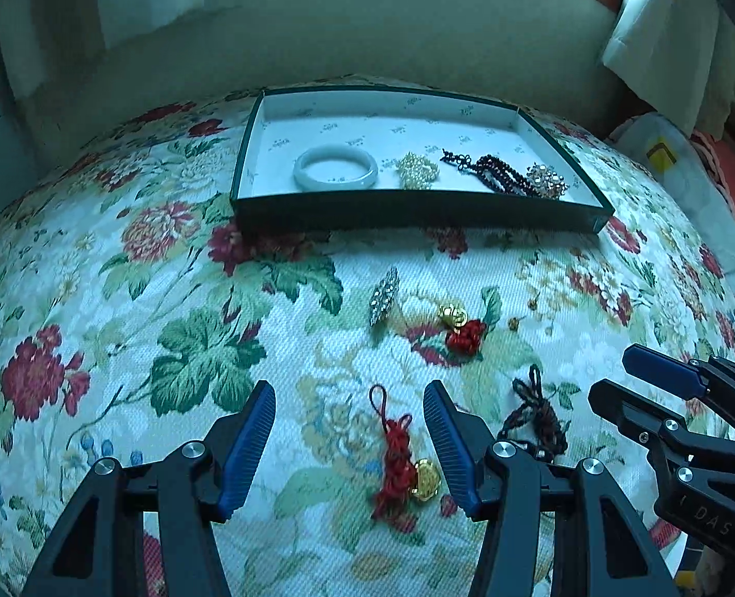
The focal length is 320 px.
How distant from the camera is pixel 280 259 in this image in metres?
0.199

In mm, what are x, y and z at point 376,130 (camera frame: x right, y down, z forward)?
(11, -180, 307)

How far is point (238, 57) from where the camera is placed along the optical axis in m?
0.398

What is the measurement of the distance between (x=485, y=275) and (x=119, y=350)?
245 millimetres

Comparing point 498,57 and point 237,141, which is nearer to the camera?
point 237,141

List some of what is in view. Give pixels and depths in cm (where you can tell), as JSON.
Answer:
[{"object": "silver brooch", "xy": [385, 296], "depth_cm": 18.1}, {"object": "tray", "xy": [418, 215], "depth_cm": 21.5}, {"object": "pale bangle", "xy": [336, 167]}, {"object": "flowered cloth", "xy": [92, 296], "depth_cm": 16.8}, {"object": "red knotted charm", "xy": [394, 472], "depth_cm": 12.8}]

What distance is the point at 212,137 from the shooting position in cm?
28.8

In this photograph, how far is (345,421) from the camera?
147 millimetres

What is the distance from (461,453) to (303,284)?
14.0 centimetres

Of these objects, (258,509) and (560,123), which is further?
(560,123)

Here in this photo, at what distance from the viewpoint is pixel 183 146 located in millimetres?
280

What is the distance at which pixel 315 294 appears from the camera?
0.612 feet

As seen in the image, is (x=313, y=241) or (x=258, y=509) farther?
(x=313, y=241)

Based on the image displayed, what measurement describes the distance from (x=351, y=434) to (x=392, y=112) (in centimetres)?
34.7

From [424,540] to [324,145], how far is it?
29.7 centimetres

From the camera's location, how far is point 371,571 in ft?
0.347

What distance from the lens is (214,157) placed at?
0.266 metres

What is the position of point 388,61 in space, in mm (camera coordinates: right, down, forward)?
(45, -443, 476)
